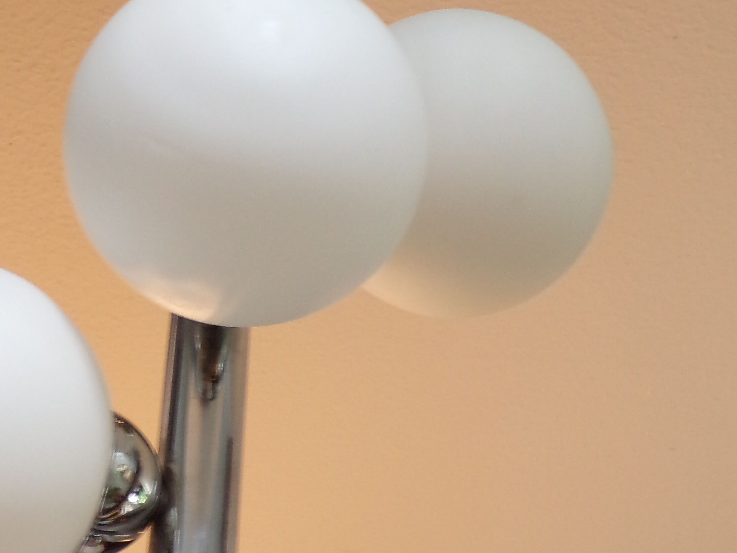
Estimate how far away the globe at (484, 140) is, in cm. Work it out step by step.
Edges: (481, 10), (481, 315)
Physical size ≈ 14.6 cm
Size in the image = 315 - 10 = 305 px
Focal length ≈ 1640 px
Distance from the camera = focal length · physical size / size in the image = 1640 · 14.6 / 305 = 78.5 cm
